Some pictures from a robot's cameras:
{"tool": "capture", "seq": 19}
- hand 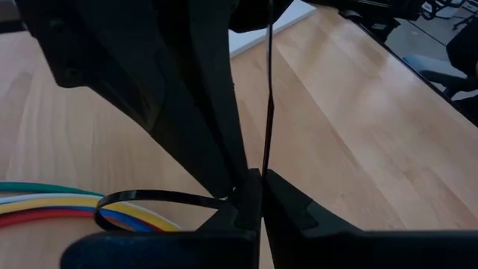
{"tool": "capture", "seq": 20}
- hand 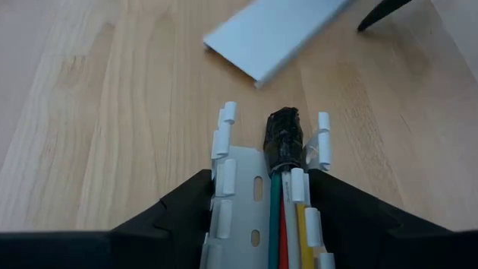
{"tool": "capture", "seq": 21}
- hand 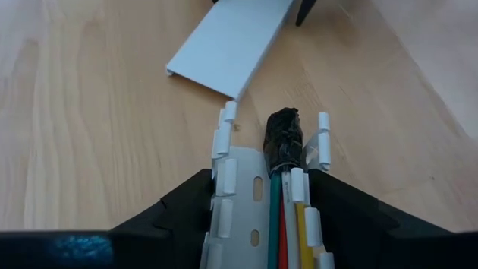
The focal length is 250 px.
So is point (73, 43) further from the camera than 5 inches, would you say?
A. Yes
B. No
A. Yes

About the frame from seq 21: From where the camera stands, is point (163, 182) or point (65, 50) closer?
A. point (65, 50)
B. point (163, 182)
B. point (163, 182)

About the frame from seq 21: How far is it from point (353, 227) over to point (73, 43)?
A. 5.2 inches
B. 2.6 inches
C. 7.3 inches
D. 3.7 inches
C. 7.3 inches

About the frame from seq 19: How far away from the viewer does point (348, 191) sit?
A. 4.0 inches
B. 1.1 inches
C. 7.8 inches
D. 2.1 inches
C. 7.8 inches

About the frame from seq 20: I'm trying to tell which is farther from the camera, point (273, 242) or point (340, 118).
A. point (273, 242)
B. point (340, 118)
B. point (340, 118)

